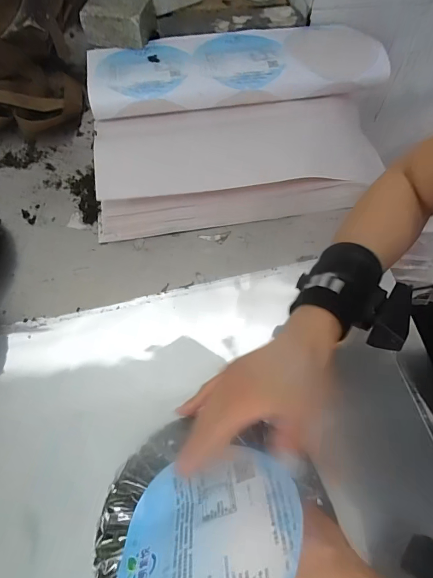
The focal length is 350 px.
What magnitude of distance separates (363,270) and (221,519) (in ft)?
0.796

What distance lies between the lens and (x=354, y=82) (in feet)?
1.961

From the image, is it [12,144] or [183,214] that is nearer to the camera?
[183,214]

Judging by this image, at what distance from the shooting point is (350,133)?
0.648 metres

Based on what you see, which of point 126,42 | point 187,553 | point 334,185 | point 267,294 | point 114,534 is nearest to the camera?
point 187,553

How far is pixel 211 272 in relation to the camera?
18.84 inches

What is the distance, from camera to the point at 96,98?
539mm

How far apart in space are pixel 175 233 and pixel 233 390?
0.271 meters

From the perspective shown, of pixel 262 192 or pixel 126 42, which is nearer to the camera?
pixel 262 192

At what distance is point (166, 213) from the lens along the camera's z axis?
1.607ft

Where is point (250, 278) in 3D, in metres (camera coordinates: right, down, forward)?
(0.046, -0.015, 0.465)

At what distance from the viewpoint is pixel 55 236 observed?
0.495 meters

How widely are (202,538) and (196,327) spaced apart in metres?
0.237

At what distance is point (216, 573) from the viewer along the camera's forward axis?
0.249m

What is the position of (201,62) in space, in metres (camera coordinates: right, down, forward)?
(-0.025, -0.371, 0.571)

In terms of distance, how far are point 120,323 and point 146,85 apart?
0.366m

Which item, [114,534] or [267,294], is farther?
[267,294]

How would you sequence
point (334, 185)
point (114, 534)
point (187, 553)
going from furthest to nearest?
point (334, 185) → point (114, 534) → point (187, 553)

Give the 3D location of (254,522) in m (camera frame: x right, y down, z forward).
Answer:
(0.029, 0.175, 0.271)

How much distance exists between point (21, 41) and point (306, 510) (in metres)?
0.755

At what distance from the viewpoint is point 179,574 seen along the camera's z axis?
0.259 meters

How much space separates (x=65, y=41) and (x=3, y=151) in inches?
9.75

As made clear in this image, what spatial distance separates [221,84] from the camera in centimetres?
55.5
